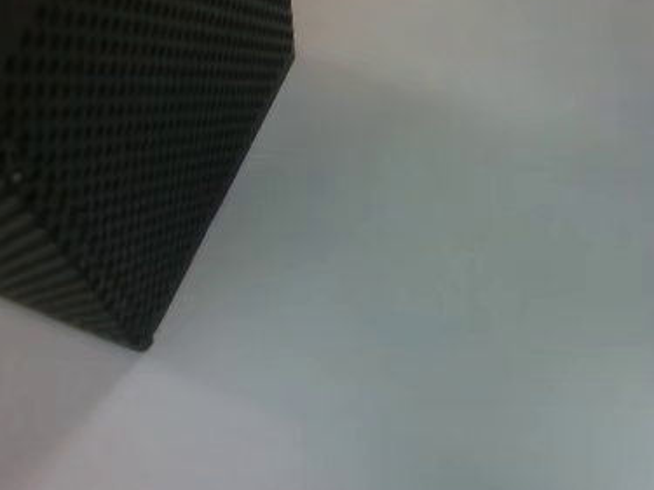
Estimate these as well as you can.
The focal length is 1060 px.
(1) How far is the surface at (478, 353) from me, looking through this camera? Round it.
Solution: 21 cm
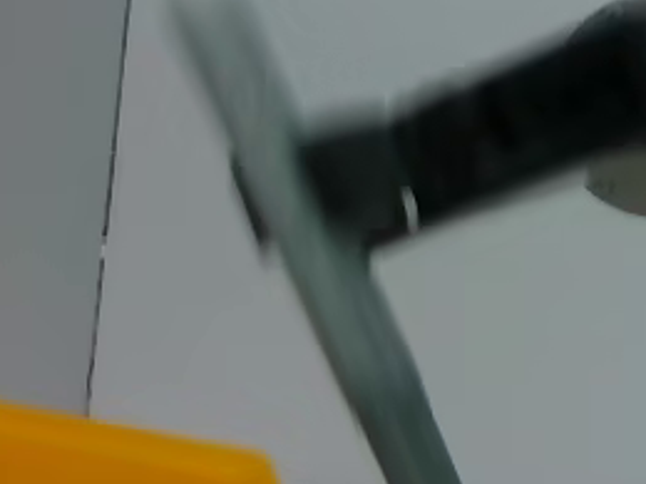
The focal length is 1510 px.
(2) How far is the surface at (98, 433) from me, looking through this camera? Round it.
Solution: 55 cm
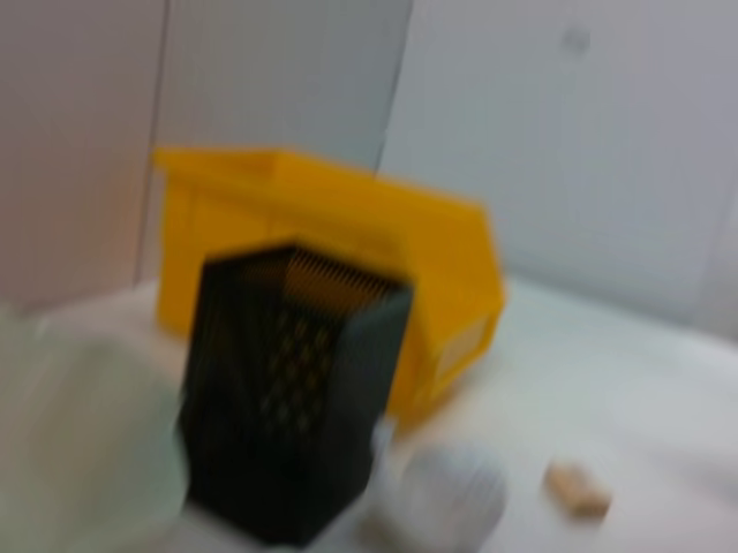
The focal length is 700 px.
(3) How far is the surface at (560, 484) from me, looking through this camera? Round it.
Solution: 38 cm
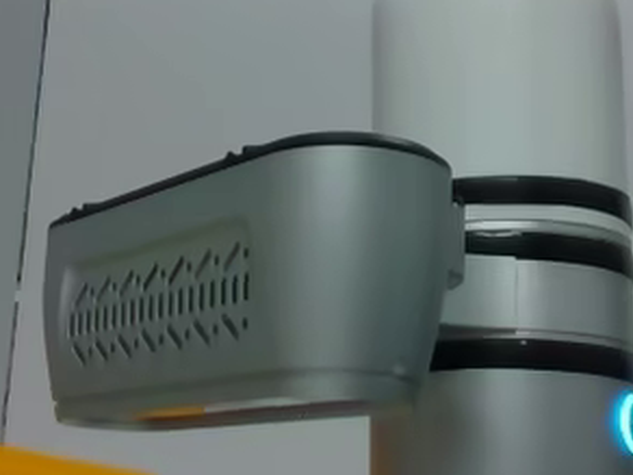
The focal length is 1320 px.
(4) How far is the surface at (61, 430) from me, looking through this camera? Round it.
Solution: 90 cm
